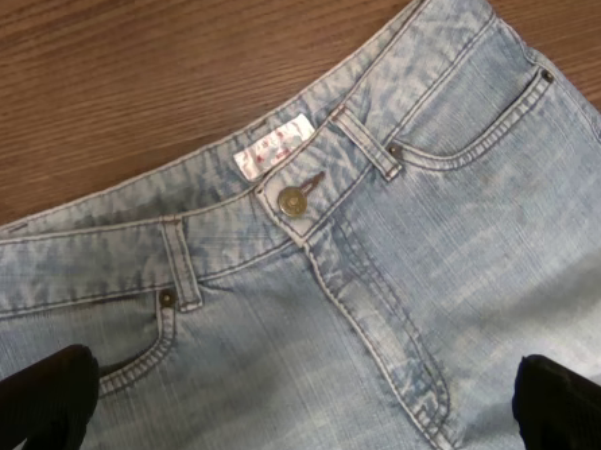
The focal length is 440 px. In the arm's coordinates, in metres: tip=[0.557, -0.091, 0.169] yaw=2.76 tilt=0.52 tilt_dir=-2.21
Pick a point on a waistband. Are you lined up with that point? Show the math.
Waistband: pixel (162, 233)
Going straight down, the gripper lands at: (265, 284)
Gap right in the image: about -0.062 m
Gap up in the image: about 0.030 m
Image right, in the arm's axes = (cos(yaw), sin(yaw)) = (cos(2.76), sin(2.76)) = (-0.928, 0.372)
Image up, in the arm's axes = (-sin(yaw), cos(yaw)) = (-0.372, -0.928)
Move = gap right * image right + gap up * image up = -0.062 * (-0.928, 0.372) + 0.030 * (-0.372, -0.928) = (0.046, -0.051) m
New position = tip + move = (0.557, -0.091) + (0.046, -0.051) = (0.603, -0.142) m
Length of the move = sqrt(0.046^2 + (-0.051)^2) = 0.069 m
Lined up (within 0.02 m)? 0.069 >= 0.02, so no
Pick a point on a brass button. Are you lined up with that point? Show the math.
Brass button: pixel (290, 200)
Going straight down, the gripper lands at: (265, 284)
Gap right in the image: about 0.013 m
Gap up in the image: about 0.051 m
Image right, in the arm's axes = (cos(yaw), sin(yaw)) = (cos(2.76), sin(2.76)) = (-0.928, 0.372)
Image up, in the arm's axes = (-sin(yaw), cos(yaw)) = (-0.372, -0.928)
Move = gap right * image right + gap up * image up = 0.013 * (-0.928, 0.372) + 0.051 * (-0.372, -0.928) = (-0.031, -0.042) m
New position = tip + move = (0.557, -0.091) + (-0.031, -0.042) = (0.526, -0.133) m
Length of the move = sqrt((-0.031)^2 + (-0.042)^2) = 0.052 m
Lined up (within 0.02 m)? 0.052 >= 0.02, so no
